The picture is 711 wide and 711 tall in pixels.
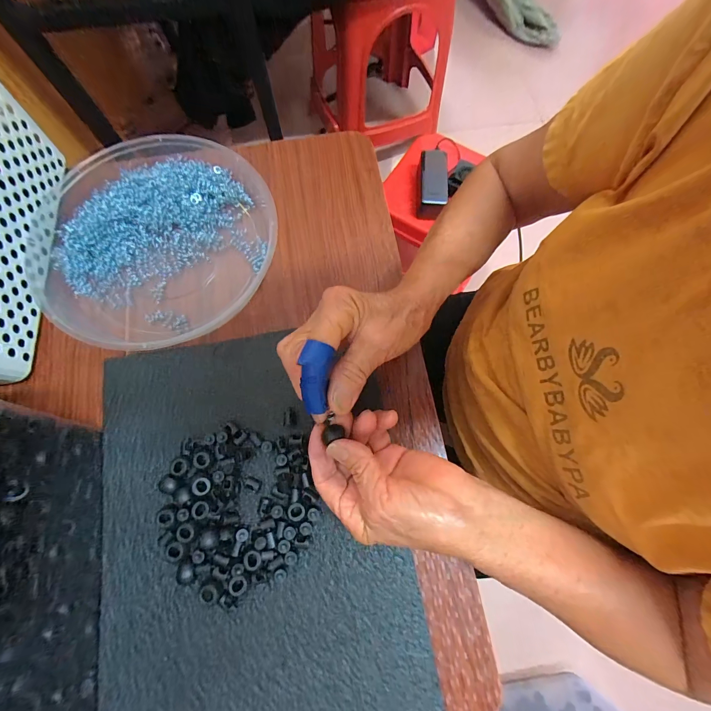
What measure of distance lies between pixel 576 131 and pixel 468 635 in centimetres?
39.0

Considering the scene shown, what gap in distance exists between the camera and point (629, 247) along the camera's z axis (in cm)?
19.5

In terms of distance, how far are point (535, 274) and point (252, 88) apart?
39.44 inches

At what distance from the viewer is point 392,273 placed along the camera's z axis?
0.348 metres

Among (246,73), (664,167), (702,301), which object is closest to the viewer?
(702,301)

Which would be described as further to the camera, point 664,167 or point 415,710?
point 415,710

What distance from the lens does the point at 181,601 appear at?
0.835 feet

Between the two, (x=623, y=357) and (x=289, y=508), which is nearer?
(x=623, y=357)

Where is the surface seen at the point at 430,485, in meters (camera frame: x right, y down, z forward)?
(0.050, 0.086, 0.216)

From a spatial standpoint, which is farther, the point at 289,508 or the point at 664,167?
the point at 289,508

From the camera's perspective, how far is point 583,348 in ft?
0.756

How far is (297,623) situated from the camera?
0.827ft

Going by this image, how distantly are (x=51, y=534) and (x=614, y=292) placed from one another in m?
0.410

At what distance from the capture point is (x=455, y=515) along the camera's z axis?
0.204 metres

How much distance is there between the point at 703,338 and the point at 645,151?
0.117m

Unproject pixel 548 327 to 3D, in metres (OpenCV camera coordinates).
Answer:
(0.151, -0.022, 0.255)

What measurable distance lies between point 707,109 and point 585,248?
0.080 metres

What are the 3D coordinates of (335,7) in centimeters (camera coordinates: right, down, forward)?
(-4.1, -70.8, 66.5)

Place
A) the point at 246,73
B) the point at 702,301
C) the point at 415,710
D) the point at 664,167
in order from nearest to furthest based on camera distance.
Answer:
1. the point at 702,301
2. the point at 664,167
3. the point at 415,710
4. the point at 246,73

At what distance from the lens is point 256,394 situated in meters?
0.303

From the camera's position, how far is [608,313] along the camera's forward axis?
0.210 m

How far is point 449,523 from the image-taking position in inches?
7.95

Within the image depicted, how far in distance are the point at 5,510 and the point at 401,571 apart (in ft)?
0.876
